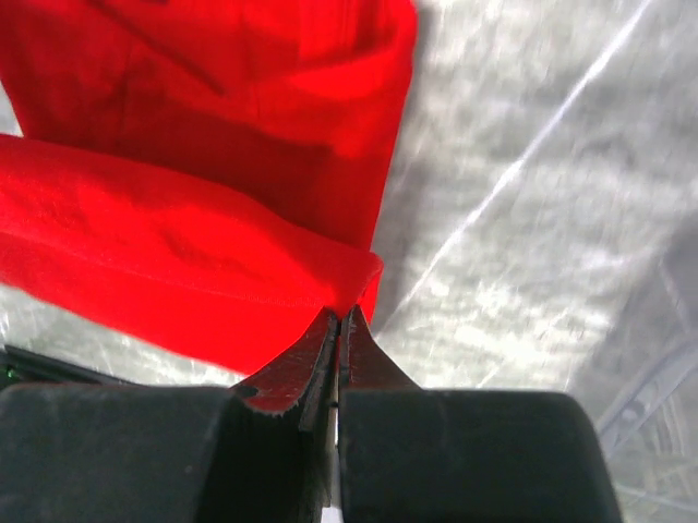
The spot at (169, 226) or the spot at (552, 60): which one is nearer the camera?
the spot at (552, 60)
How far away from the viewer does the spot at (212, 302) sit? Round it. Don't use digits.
twenty-eight centimetres
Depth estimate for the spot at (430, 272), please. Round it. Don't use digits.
twenty-four centimetres
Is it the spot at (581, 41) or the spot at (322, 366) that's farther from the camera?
the spot at (581, 41)
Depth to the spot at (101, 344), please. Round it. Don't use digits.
forty centimetres
